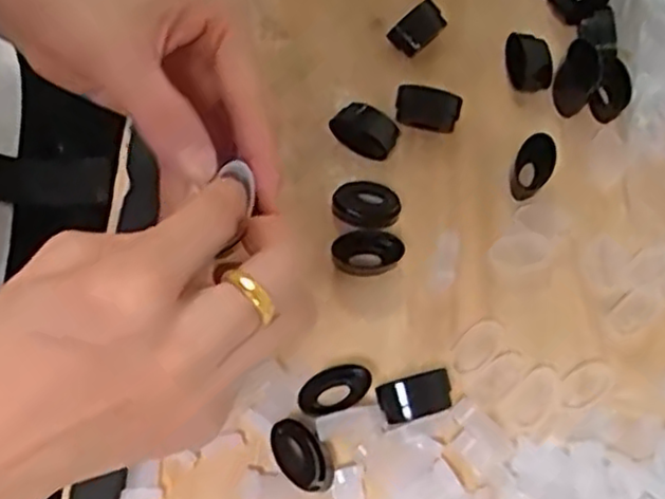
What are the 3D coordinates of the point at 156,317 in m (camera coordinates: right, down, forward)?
(-0.049, 0.019, 0.212)

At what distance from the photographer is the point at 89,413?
21.9 centimetres

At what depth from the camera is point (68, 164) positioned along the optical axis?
1.381 ft

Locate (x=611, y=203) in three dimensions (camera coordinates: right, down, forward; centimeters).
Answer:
(14.7, -2.4, 39.0)

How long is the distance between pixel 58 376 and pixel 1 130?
0.234m

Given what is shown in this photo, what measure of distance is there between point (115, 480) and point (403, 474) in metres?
0.125

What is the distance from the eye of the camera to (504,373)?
0.356 m

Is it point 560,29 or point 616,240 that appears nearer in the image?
point 616,240

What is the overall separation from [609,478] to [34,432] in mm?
247

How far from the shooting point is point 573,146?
1.316ft

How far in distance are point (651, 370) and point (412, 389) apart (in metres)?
0.120

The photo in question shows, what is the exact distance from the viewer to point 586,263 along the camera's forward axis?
373 millimetres

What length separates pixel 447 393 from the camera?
34.3cm

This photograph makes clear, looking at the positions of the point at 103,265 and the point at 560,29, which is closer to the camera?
the point at 103,265

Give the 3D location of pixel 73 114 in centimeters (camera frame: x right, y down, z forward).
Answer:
(-14.3, -7.5, 42.4)

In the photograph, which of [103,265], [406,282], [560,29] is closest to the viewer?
[103,265]

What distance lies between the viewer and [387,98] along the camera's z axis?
400 millimetres

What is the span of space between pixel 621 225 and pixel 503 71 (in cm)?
10.8

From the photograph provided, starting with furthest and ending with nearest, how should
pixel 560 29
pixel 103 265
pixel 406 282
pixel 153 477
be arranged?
pixel 560 29, pixel 406 282, pixel 153 477, pixel 103 265

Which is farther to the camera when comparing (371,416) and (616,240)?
(616,240)

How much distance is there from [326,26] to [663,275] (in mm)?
224

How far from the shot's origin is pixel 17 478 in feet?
0.738

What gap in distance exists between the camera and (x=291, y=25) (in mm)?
424
